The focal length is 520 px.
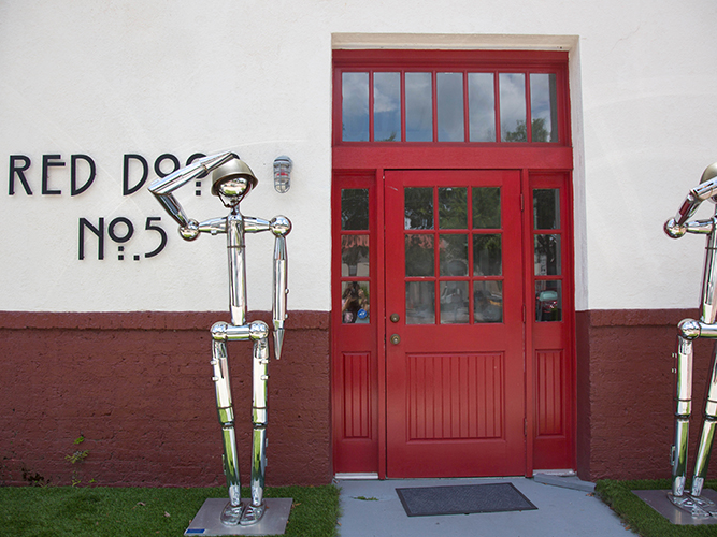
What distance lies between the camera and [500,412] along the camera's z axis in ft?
12.7

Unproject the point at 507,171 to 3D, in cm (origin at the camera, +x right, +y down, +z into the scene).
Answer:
(112, -73, 390)

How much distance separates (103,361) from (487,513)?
274 cm

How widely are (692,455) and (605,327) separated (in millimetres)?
1116

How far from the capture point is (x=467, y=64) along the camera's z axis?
3.99 metres

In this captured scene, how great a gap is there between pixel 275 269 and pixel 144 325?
1305 mm

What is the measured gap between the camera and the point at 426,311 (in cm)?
391

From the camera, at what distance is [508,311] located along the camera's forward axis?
387 centimetres

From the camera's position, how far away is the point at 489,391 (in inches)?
152

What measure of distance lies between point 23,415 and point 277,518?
1980 millimetres

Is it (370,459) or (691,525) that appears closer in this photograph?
(691,525)

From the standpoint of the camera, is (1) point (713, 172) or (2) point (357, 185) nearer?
(1) point (713, 172)

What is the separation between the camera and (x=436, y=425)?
12.7ft

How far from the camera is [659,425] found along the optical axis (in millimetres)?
3623

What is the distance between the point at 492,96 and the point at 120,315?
3.15 meters

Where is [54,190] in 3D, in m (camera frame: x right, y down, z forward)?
(-2.10, -0.54, 3.69)

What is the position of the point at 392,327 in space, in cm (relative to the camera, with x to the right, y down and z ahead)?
(26, 43, 387)

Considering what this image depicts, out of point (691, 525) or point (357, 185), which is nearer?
point (691, 525)

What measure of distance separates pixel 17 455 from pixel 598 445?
4013 mm

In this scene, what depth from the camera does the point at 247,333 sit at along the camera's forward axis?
288 cm

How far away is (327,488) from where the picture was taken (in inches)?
139
